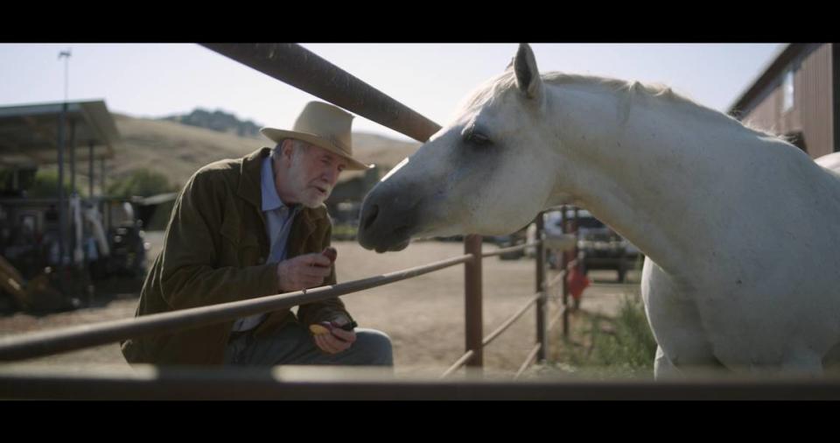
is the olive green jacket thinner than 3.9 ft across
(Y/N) Y
